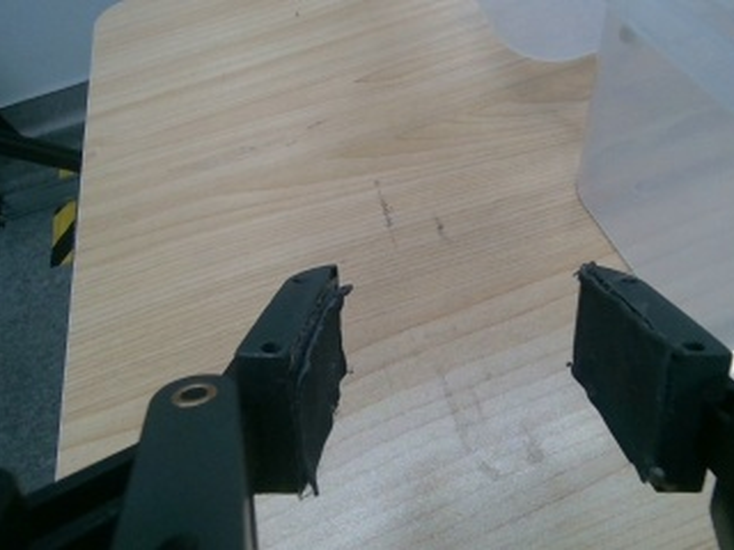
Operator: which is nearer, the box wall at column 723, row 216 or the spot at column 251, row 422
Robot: The closer one is the spot at column 251, row 422.
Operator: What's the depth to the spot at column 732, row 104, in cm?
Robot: Around 11.0 cm.
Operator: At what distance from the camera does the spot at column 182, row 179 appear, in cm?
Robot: Its depth is about 26.9 cm.
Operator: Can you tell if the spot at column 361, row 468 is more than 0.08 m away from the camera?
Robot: yes
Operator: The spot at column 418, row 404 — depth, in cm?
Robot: Looks like 18.0 cm.
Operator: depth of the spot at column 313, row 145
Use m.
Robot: The camera is 0.264 m from the spot at column 313, row 145.
